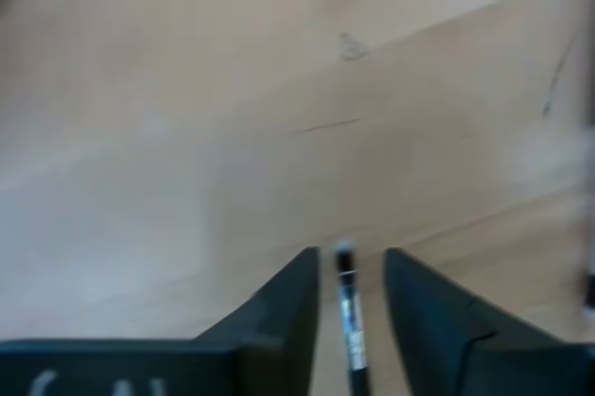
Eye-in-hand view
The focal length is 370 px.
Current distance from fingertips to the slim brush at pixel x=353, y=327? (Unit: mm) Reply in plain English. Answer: Something like 17 millimeters.
